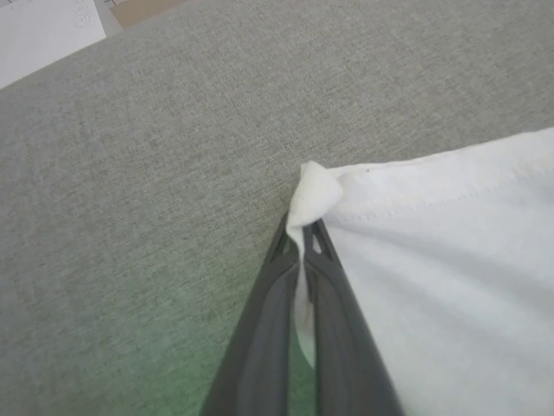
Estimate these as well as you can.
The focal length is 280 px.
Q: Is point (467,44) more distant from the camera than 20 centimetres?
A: no
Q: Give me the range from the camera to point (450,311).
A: roughly 9.0 centimetres
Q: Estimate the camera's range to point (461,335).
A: roughly 8.8 centimetres
